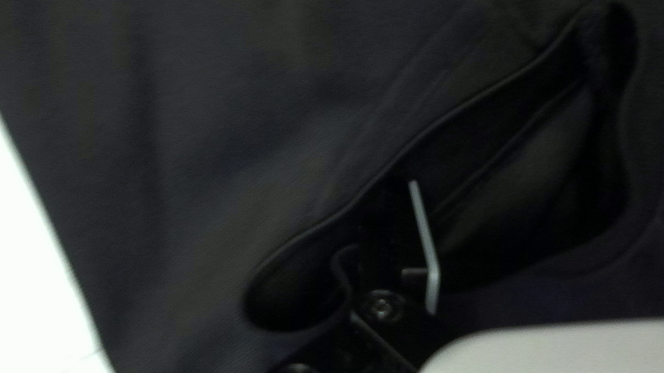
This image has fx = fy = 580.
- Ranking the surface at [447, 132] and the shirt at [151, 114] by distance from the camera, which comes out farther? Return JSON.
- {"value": "surface at [447, 132]"}
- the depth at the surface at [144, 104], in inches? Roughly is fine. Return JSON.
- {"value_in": 6}
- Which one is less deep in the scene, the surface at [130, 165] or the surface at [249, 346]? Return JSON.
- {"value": "surface at [130, 165]"}
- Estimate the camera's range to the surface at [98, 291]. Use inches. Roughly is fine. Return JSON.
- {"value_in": 6}
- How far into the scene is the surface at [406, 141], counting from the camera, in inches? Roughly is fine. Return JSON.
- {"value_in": 6}
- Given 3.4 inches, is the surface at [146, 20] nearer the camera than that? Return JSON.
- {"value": false}
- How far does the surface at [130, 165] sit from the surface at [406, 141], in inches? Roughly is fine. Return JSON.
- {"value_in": 3}
